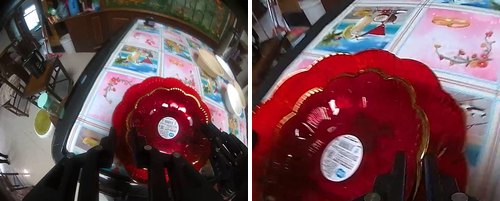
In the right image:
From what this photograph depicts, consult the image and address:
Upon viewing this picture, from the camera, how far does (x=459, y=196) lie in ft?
0.24

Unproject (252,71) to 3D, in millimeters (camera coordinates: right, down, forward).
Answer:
(-610, -141, 897)

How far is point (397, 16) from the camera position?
1.002 feet

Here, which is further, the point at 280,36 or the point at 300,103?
the point at 280,36

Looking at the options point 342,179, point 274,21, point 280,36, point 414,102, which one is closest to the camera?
point 414,102

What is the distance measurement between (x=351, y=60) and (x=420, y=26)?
13.8 cm

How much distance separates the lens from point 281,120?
0.19 metres

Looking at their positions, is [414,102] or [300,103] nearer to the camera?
[414,102]

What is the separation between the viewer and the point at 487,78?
0.623 ft

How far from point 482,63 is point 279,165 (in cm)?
22.7

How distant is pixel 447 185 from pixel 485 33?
221 mm

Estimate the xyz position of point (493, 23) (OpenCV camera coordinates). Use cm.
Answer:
(15.2, -10.7, 23.8)

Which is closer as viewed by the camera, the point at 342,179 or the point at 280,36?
the point at 342,179

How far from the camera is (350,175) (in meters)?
0.15

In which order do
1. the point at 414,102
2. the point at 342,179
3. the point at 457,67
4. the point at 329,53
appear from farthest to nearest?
the point at 329,53 > the point at 457,67 > the point at 342,179 > the point at 414,102

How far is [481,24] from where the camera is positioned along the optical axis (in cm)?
24.2

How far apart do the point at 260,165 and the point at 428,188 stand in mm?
154

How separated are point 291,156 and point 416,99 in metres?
0.12

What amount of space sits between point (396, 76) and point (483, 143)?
0.09 m

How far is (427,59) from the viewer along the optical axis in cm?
22.9

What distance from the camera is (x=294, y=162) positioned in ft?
0.57

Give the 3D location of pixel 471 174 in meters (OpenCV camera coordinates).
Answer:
(0.071, 0.057, 0.142)

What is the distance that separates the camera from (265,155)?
17.1 cm
